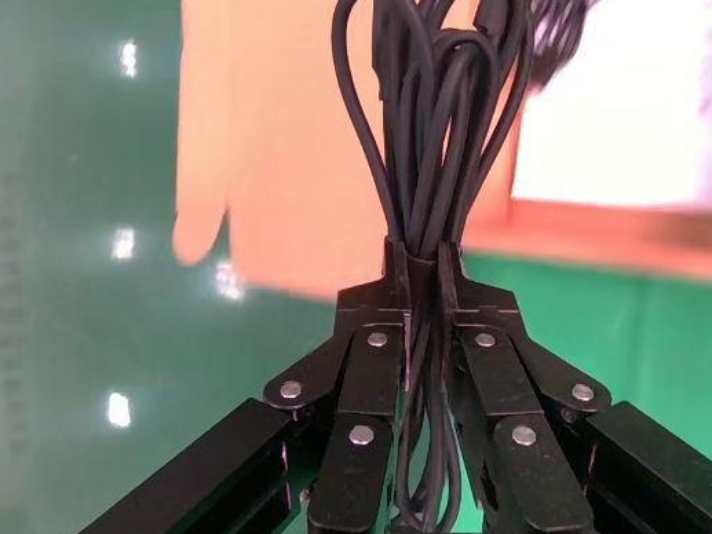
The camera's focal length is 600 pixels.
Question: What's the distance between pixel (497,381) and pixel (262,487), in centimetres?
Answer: 4.4 centimetres.

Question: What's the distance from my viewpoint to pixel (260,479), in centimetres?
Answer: 9.7 centimetres.

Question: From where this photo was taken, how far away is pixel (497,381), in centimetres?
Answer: 10.8 centimetres.

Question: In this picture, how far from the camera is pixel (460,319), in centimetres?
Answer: 13.0 centimetres.

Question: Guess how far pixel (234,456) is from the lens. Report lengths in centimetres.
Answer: 9.3 centimetres.

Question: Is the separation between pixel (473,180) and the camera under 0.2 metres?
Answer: Yes.

